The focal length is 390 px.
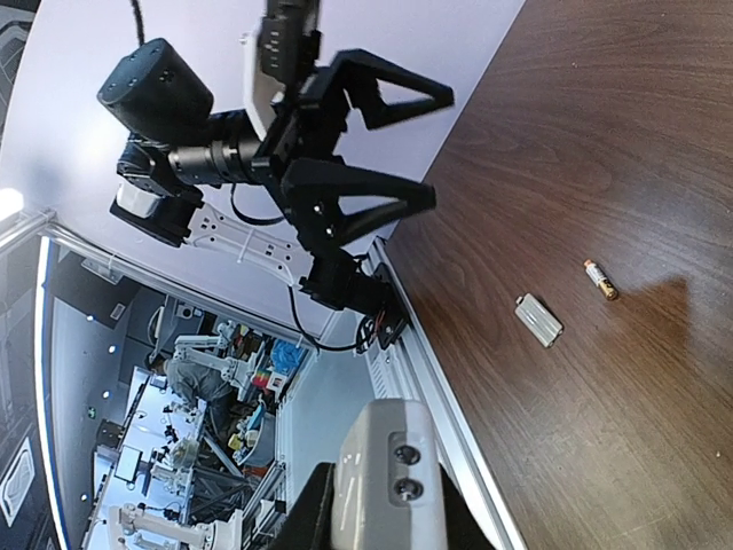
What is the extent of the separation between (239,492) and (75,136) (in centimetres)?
341.1

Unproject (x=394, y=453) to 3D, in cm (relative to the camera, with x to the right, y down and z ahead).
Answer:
(0.4, 3.5, 6.9)

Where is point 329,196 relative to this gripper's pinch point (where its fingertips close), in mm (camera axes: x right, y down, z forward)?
(-24, -94, 107)

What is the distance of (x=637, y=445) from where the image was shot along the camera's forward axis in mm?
198

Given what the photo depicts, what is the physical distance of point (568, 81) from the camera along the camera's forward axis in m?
0.408

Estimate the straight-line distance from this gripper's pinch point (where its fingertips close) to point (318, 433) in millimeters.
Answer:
660

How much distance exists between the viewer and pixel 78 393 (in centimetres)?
371.0

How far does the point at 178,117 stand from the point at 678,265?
0.358 metres

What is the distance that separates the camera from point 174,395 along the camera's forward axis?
3606mm

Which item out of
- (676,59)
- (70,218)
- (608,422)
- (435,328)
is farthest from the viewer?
(70,218)

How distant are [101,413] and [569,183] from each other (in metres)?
5.388

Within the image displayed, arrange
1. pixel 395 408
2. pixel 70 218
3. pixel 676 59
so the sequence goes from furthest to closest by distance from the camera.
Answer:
pixel 70 218 → pixel 676 59 → pixel 395 408

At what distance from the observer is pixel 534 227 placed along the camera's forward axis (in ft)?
1.275

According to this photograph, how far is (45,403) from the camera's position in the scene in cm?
327.3

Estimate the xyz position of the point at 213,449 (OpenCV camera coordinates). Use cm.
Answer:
(-147.2, 164.3, 315.4)

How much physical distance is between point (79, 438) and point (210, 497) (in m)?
2.379

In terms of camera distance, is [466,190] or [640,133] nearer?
[640,133]

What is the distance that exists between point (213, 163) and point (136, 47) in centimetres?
59.7

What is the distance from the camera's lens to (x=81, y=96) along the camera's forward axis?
0.591 meters

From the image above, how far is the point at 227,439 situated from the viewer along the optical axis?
316.6 centimetres

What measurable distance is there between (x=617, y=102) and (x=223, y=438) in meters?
3.694

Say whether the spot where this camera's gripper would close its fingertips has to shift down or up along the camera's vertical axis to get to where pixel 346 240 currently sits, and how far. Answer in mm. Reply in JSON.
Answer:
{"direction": "up", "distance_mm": 74}

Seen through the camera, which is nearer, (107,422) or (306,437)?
(306,437)

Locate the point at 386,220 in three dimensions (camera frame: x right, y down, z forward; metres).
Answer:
(0.008, -0.030, 0.220)

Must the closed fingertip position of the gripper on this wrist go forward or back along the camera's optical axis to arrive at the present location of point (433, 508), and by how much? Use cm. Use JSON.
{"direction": "back", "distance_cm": 3.3}

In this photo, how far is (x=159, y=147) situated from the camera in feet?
0.867

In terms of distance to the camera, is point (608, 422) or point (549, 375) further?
point (549, 375)
